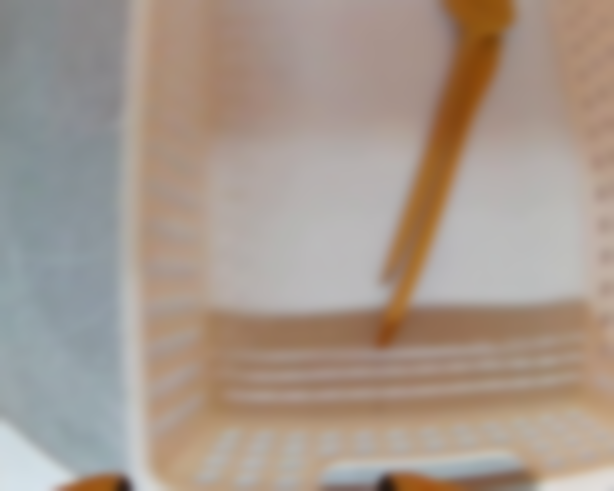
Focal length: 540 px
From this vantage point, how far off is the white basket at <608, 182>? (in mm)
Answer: about 213 mm
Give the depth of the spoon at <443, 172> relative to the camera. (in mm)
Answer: about 250 mm
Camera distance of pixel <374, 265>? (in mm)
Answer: about 251 mm
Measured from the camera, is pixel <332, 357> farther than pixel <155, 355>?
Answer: yes
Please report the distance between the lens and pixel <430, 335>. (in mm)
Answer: about 248 mm
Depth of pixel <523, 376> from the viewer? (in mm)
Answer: about 245 mm
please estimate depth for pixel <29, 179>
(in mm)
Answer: about 265 mm
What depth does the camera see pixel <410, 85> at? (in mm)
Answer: about 255 mm
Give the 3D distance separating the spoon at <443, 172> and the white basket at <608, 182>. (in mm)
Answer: about 83 mm
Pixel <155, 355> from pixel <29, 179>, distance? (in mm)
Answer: about 145 mm
